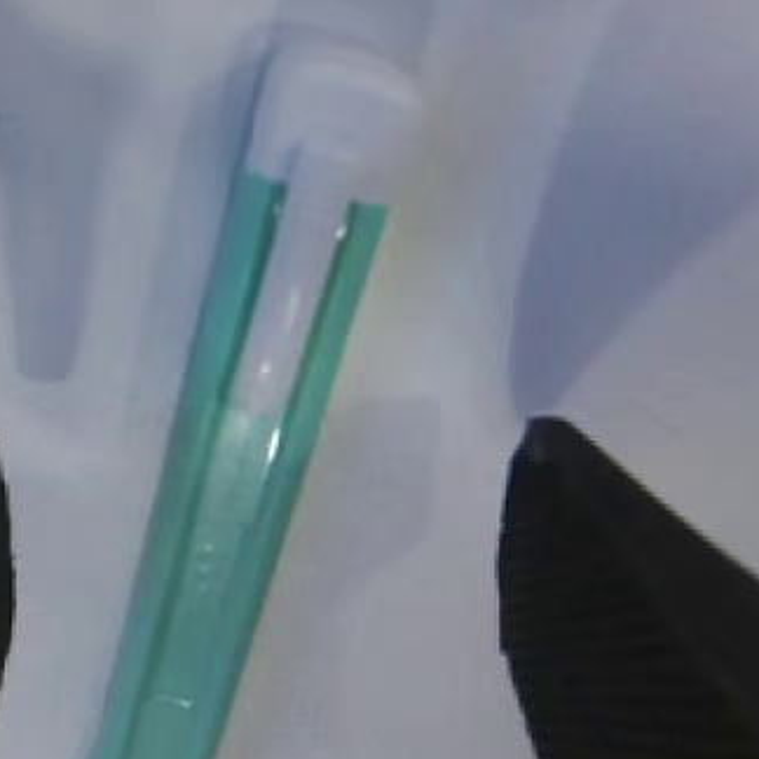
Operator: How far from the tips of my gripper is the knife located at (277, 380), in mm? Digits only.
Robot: 11
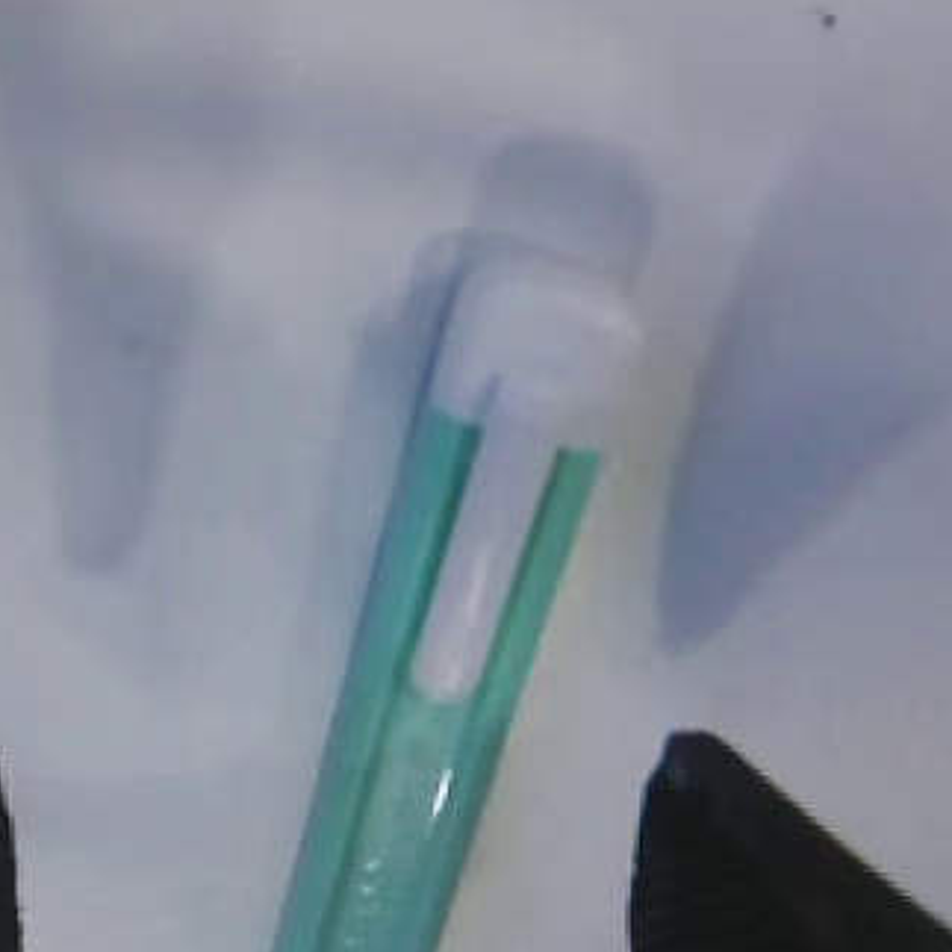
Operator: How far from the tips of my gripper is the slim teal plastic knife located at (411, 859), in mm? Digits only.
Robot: 20
